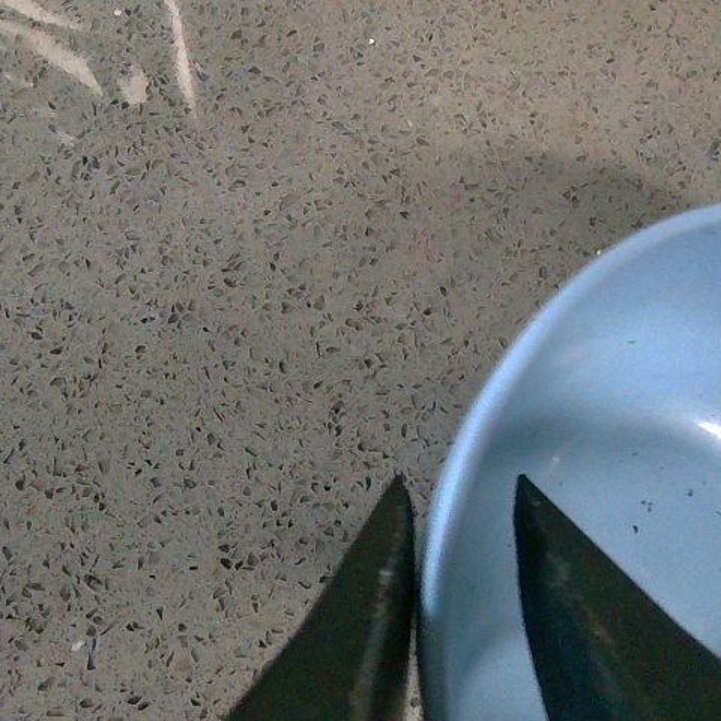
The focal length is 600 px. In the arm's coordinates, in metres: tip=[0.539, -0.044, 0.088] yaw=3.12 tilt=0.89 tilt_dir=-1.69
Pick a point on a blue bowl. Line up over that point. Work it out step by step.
Blue bowl: pixel (685, 398)
Going straight down, the gripper lands at: (448, 495)
Error right in the image ≈ 0.059 m
Error up in the image ≈ 0.026 m
Image right, in the arm's axes = (cos(yaw), sin(yaw)) = (cos(3.12), sin(3.12)) = (-1.000, 0.022)
Image up, in the arm's axes = (-sin(yaw), cos(yaw)) = (-0.022, -1.000)
Move = error right × image right + error up × image up = 0.059 × (-1.000, 0.022) + 0.026 × (-0.022, -1.000) = (-0.060, -0.025) m
Goal = tip + move = (0.539, -0.044) + (-0.060, -0.025) = (0.479, -0.069) m
Distance to move = √((-0.060)² + (-0.025)²) = 0.065 m
Lined up before moving (within 0.02 m)? 0.065 ≥ 0.02, so no
